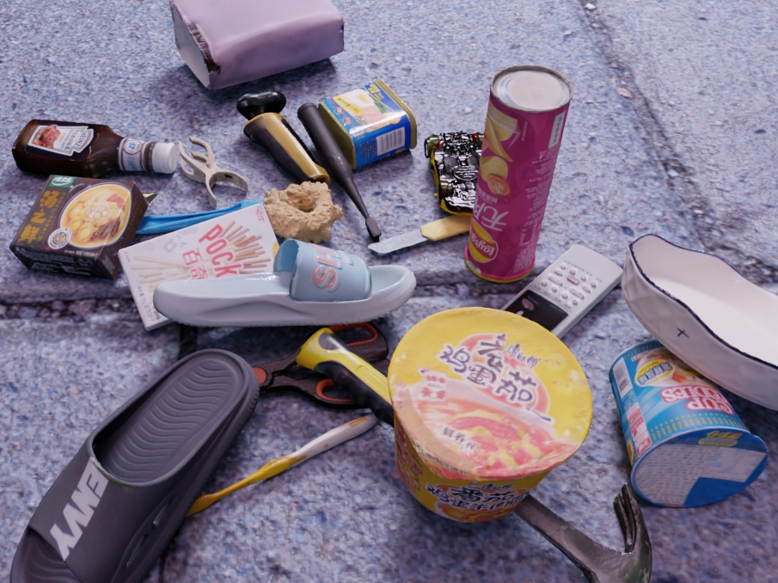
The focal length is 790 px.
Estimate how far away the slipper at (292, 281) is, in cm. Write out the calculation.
Edge pixels: (155, 288), (415, 288)
Real size across the line of sight ≈ 24.5 cm
Size in the image = 415 − 155 = 260 px
Depth = focal length × real size ÷ size in the image = 790 × 24.5 ÷ 260 = 74.4 cm
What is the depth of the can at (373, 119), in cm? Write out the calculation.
Edge pixels: (333, 137), (409, 108)
Real size across the line of sight ≈ 9.7 cm
Size in the image = √((409 − 333)² + (137 − 108)²) = 81 px
Depth = focal length × real size ÷ size in the image = 790 × 9.7 ÷ 81 = 94.6 cm
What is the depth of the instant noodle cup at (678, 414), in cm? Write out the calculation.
Edge pixels: (656, 340), (656, 505)
Real size across the line of sight ≈ 13.2 cm
Size in the image = 505 − 340 = 165 px
Depth = focal length × real size ÷ size in the image = 790 × 13.2 ÷ 165 = 63.2 cm
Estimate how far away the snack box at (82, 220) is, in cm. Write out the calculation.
Edge pixels: (10, 250), (154, 195)
Real size across the line of sight ≈ 16.7 cm
Size in the image = √((154 − 10)² + (250 − 195)²) = 154 px
Depth = focal length × real size ÷ size in the image = 790 × 16.7 ÷ 154 = 85.7 cm
